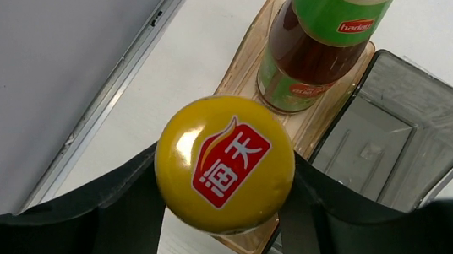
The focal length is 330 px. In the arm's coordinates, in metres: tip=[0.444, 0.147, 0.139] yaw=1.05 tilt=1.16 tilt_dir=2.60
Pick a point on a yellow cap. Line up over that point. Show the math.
Yellow cap: pixel (226, 156)
Spot straight below the gripper: (222, 149)
Error right in the picture ≈ 0.001 m
Error up in the picture ≈ -0.010 m
Picture right, in the arm's axes = (cos(yaw), sin(yaw)) = (cos(1.05), sin(1.05)) = (0.498, 0.867)
Picture up, in the arm's axes = (-sin(yaw), cos(yaw)) = (-0.867, 0.498)
Move = error right * picture right + error up * picture up = 0.001 * (0.498, 0.867) + (-0.010) * (-0.867, 0.498) = (0.009, -0.004) m
New position = tip + move = (0.444, 0.147) + (0.009, -0.004) = (0.453, 0.143) m
Distance to move = sqrt(0.009^2 + (-0.004)^2) = 0.010 m
Lined up before the move (within 0.02 m)? 0.010 < 0.02, so yes
